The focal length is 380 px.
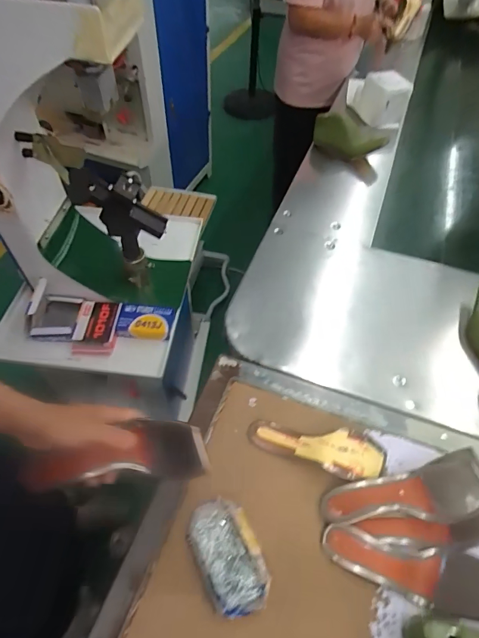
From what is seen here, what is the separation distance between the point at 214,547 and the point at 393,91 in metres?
1.273

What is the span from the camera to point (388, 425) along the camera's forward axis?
634 millimetres

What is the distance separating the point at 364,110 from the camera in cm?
126.0

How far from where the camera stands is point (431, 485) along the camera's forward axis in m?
0.532

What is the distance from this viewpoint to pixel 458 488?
1.659 feet

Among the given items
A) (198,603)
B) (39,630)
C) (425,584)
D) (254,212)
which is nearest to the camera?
(425,584)

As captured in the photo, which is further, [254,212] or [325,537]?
[254,212]

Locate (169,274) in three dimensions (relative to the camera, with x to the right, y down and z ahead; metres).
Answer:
(-0.179, -0.115, 0.978)

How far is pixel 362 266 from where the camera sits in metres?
0.890

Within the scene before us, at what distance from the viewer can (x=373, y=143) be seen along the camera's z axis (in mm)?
1051

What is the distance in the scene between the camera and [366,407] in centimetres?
65.4

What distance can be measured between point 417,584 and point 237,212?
5.224 feet

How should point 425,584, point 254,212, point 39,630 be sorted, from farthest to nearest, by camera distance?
point 254,212 → point 39,630 → point 425,584

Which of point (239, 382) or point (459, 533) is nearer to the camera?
point (459, 533)

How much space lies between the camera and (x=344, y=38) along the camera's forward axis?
1.228 meters

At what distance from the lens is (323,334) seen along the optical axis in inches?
29.88

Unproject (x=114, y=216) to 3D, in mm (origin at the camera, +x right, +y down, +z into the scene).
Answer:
(-242, -198, 741)

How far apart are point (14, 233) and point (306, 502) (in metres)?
0.677

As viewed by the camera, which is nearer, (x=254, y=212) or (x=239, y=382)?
(x=239, y=382)

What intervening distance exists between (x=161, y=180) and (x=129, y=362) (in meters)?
1.066

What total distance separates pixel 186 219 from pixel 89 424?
756mm

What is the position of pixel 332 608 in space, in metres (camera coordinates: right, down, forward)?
(0.125, 0.392, 0.516)

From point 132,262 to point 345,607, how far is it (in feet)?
2.321
